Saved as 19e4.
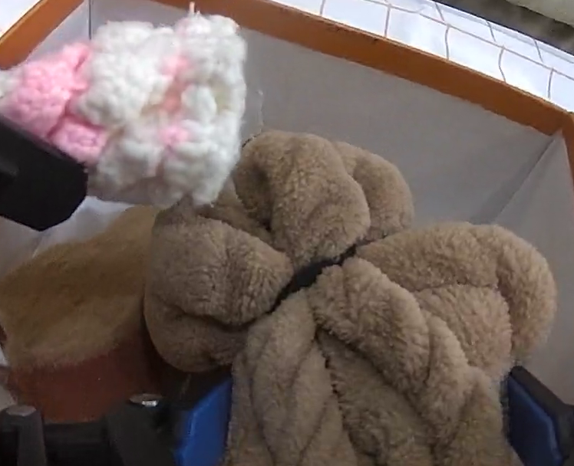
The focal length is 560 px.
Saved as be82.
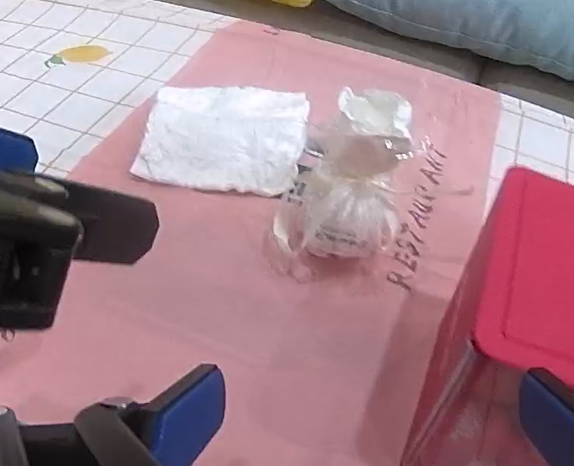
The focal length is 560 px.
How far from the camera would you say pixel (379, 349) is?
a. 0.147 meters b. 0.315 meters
b
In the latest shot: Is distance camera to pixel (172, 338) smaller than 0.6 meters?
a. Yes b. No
a
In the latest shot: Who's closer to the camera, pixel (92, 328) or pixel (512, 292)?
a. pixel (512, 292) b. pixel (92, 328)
a
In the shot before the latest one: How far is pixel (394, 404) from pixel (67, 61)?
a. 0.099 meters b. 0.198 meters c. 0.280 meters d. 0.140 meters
a
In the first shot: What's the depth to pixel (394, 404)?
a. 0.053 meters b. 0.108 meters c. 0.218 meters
b
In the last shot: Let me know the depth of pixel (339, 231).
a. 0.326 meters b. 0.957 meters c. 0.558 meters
a
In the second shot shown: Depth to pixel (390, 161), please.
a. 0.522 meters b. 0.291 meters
b
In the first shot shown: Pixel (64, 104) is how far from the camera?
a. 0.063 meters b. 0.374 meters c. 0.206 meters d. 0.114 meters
d
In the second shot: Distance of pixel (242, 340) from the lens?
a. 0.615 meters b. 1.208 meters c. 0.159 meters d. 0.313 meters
d
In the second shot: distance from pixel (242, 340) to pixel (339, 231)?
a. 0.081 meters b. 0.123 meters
a
